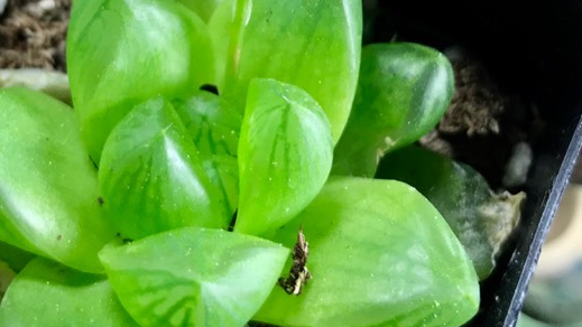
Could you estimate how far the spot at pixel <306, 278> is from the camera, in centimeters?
14.4 cm
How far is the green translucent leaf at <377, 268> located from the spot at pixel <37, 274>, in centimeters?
3.4 cm
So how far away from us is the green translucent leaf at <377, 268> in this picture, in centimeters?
14.1 cm
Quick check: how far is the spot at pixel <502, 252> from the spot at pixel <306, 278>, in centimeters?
2.8 cm
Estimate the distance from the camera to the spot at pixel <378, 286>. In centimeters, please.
14.0 cm
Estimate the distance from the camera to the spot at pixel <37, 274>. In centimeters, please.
14.6 cm
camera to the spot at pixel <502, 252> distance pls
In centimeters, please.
15.9 cm
